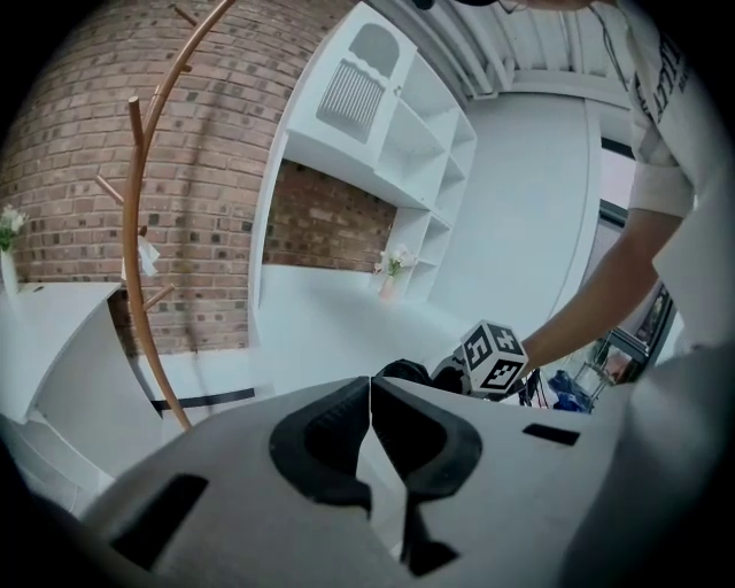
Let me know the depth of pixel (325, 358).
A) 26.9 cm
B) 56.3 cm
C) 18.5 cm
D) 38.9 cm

D)

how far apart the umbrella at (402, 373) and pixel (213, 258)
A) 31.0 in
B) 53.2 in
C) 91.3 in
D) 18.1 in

A)

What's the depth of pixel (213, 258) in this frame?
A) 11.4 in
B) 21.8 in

B)

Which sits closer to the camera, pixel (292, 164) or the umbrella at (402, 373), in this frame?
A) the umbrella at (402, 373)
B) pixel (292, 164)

A)

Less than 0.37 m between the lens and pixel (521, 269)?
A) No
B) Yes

A)

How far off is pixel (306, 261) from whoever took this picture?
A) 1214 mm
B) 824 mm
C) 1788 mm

B)

